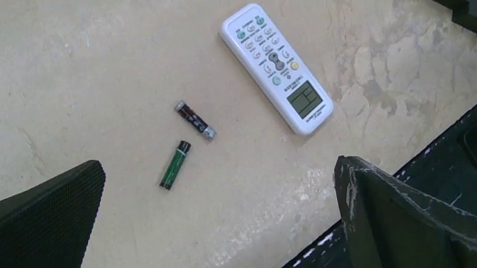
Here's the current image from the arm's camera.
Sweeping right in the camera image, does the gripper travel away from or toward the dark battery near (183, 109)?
away from
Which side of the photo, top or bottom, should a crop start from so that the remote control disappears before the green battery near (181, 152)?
top
